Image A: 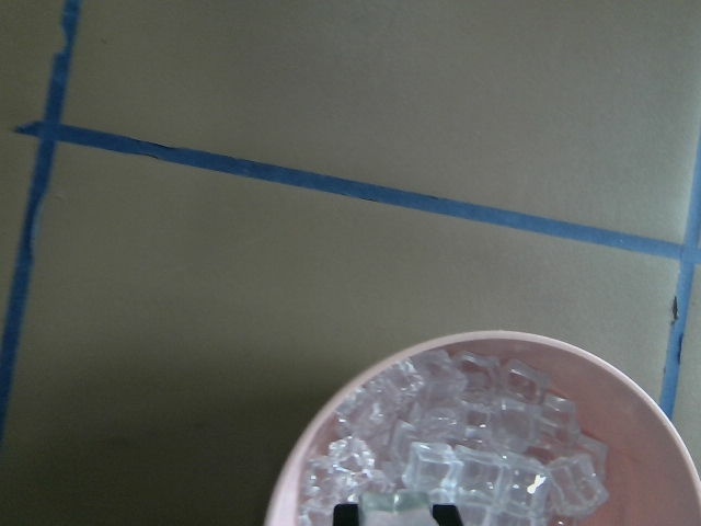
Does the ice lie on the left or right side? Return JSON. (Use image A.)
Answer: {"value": "right"}
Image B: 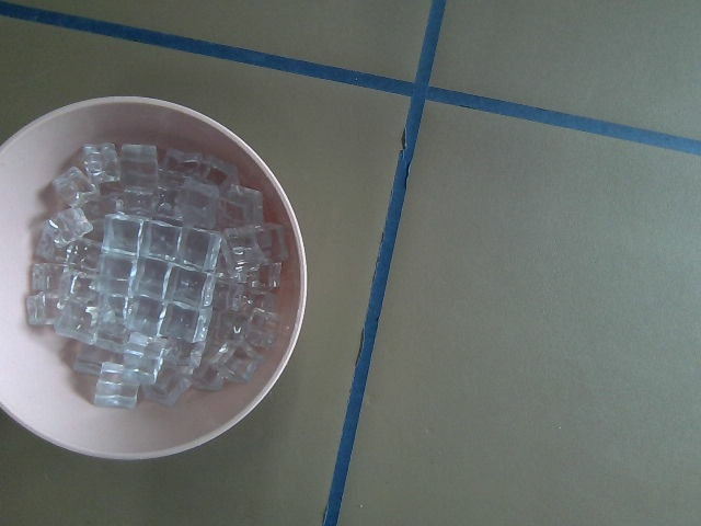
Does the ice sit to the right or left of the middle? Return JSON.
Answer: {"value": "left"}
